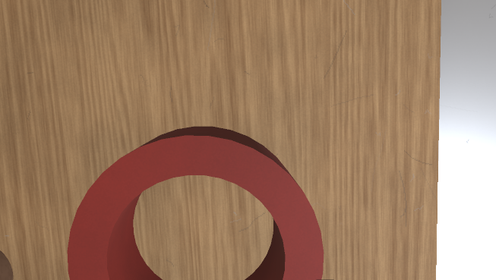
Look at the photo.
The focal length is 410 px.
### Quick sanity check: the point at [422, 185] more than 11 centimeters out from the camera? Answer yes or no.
Yes

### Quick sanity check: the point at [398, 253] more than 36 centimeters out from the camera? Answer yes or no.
No

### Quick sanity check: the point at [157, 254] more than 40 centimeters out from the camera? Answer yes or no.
No

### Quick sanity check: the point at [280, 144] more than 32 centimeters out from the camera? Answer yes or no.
No

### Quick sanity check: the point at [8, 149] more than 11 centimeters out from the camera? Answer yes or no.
Yes

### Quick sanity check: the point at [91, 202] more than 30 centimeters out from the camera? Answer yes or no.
No

